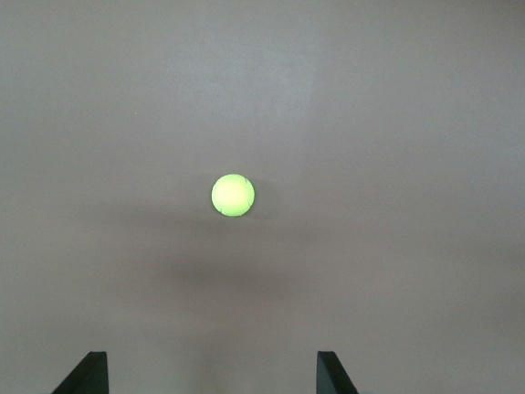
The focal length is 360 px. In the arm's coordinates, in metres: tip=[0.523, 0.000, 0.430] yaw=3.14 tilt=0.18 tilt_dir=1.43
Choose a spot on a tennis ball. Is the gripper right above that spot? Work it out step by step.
Tennis ball: at (234, 194)
Where the gripper would land: (234, 199)
Gap right in the image ≈ -0.001 m
Gap up in the image ≈ 0.007 m
Image right, in the arm's axes = (cos(yaw), sin(yaw)) = (cos(3.14), sin(3.14)) = (-1.000, 0.002)
Image up, in the arm's axes = (-sin(yaw), cos(yaw)) = (-0.002, -1.000)
Move = gap right × image right + gap up × image up = -0.001 × (-1.000, 0.002) + 0.007 × (-0.002, -1.000) = (0.001, -0.007) m
New position = tip + move = (0.523, 0.000) + (0.001, -0.007) = (0.524, -0.007) m
Distance to move = √(0.001² + (-0.007)²) = 0.007 m
Lined up (within 0.02 m)? 0.007 < 0.02, so yes
